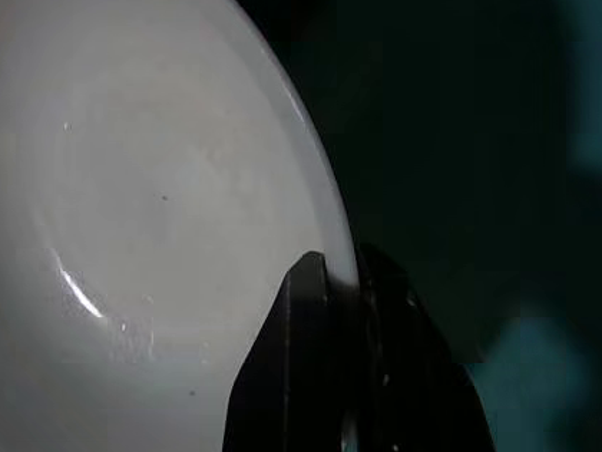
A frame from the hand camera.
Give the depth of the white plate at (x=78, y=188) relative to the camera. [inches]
about 5.9 in

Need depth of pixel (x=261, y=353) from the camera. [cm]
about 8.0 cm

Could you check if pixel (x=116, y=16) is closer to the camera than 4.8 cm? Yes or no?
no

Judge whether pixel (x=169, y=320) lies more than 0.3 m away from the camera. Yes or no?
no

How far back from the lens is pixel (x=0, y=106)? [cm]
about 14.2 cm

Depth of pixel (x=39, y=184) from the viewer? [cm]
about 15.4 cm

